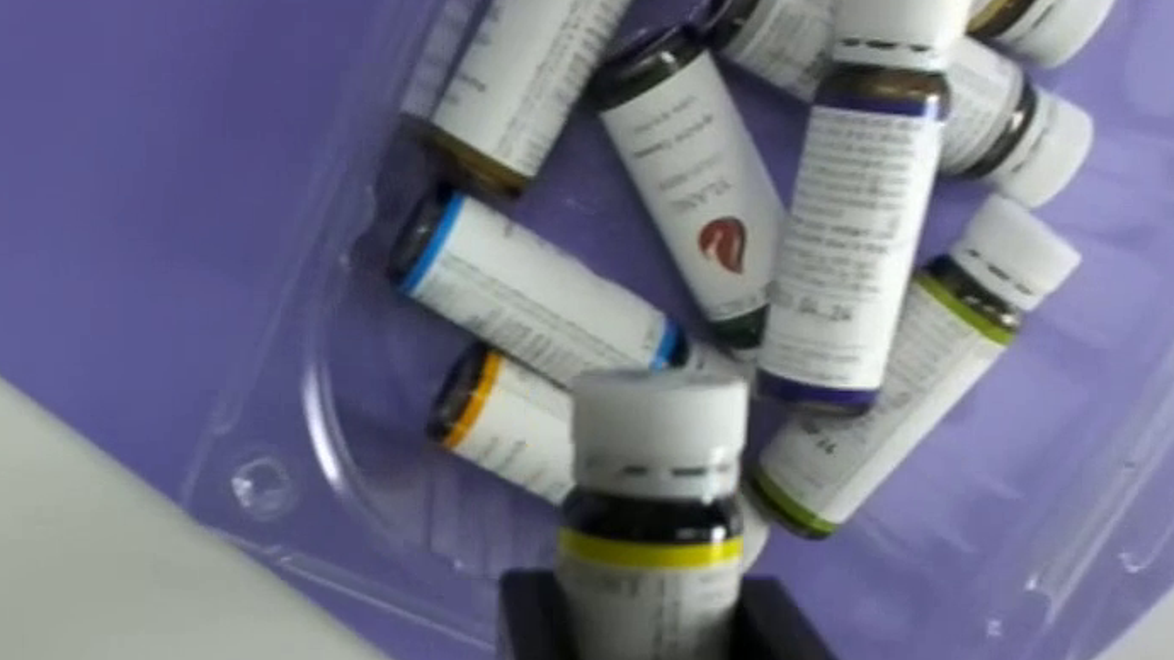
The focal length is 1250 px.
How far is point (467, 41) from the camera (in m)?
0.25
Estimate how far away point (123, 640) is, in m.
0.31
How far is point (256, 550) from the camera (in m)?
0.30
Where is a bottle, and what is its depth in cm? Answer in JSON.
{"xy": [980, 288], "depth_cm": 25.0}
